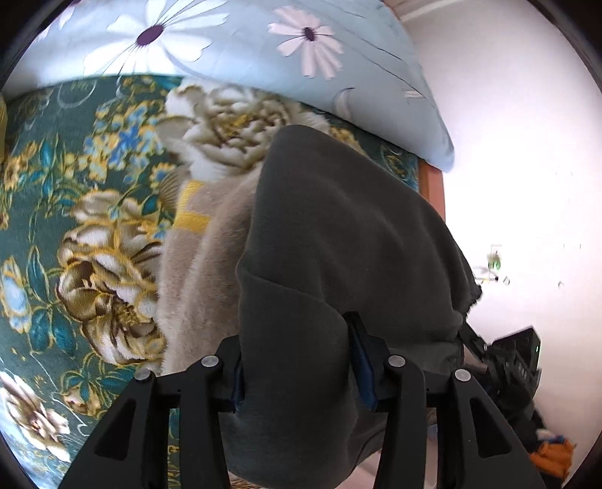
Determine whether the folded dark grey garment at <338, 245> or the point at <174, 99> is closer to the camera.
the folded dark grey garment at <338, 245>
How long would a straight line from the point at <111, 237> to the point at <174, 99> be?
approximately 187 millimetres
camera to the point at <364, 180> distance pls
approximately 145 millimetres
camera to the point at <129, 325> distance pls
approximately 195 millimetres
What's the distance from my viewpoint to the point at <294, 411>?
approximately 82 millimetres
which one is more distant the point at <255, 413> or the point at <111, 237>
the point at <111, 237>
